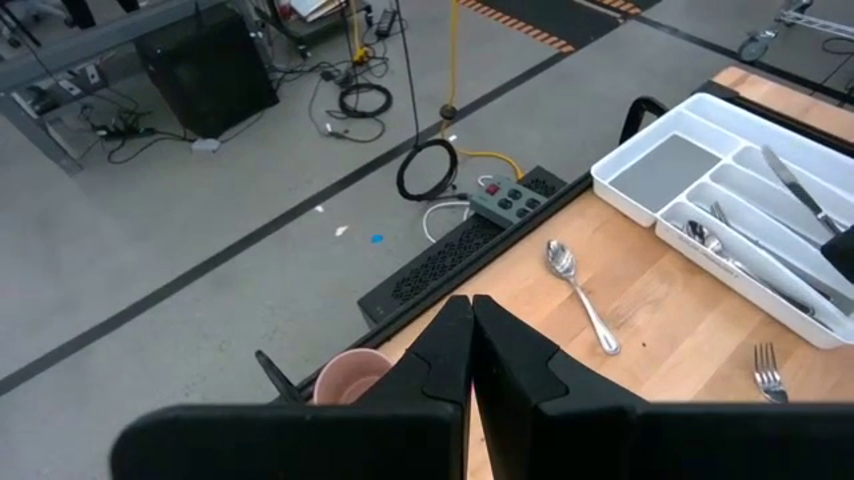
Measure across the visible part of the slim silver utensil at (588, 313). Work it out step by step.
Real span ≈ 17.5 cm
Endpoints: (551, 240), (609, 354)
Span in the image = √((609 − 551)² + (354 − 240)²) = 128 px
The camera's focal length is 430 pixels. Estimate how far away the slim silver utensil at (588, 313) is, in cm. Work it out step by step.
Depth = focal length × real span ÷ span in the image = 430 × 17.5 ÷ 128 = 58.8 cm
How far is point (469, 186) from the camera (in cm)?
190.0
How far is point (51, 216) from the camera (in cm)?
207.3
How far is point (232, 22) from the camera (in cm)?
204.9
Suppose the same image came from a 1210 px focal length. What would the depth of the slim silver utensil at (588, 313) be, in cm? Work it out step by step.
Depth = focal length × real span ÷ span in the image = 1210 × 17.5 ÷ 128 = 165.4 cm
